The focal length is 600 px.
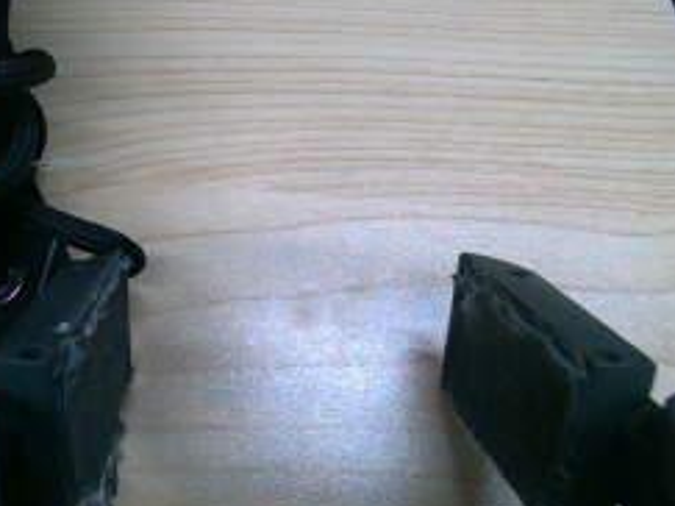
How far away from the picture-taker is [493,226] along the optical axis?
130 millimetres

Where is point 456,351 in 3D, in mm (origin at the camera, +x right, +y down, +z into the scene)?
(18, 16, 98)

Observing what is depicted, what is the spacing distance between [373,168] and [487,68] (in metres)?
0.043

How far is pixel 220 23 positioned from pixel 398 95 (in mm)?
49

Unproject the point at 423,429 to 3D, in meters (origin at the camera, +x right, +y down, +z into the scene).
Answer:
(0.014, 0.030, 0.105)

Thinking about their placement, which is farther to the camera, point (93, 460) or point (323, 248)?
point (323, 248)

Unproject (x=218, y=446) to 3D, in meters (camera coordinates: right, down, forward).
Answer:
(-0.020, 0.033, 0.099)

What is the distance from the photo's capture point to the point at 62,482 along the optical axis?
6.2 centimetres

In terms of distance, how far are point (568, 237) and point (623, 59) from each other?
0.189 feet

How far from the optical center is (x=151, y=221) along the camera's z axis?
0.394 feet

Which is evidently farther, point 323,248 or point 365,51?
point 365,51

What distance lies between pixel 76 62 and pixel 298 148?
2.38 inches

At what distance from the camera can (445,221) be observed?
0.129 m

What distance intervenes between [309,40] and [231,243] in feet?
0.205

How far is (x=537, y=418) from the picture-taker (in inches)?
2.99

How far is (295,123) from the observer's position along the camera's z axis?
0.138 meters

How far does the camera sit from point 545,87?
0.153m

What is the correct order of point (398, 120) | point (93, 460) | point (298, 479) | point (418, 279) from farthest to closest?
1. point (398, 120)
2. point (418, 279)
3. point (298, 479)
4. point (93, 460)

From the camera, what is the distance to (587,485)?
7.3 cm

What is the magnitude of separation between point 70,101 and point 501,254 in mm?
101

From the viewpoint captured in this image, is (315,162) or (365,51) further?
(365,51)

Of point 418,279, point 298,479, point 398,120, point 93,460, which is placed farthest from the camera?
point 398,120

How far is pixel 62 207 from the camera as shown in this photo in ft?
0.392
